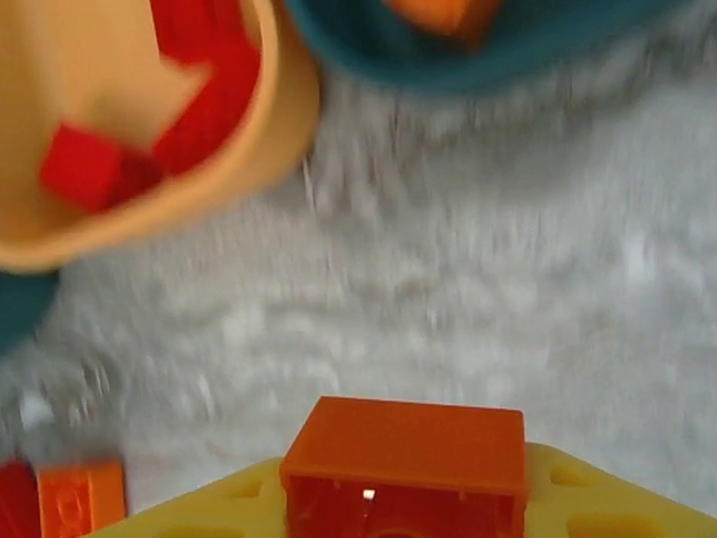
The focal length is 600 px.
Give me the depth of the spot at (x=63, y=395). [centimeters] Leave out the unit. 31.6
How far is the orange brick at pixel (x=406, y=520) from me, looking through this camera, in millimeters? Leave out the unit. 76
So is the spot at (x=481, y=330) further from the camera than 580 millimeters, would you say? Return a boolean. False
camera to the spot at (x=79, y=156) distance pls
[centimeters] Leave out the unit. 26.9
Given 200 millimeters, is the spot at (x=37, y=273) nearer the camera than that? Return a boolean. False
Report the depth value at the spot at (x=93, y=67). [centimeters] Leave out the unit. 30.4
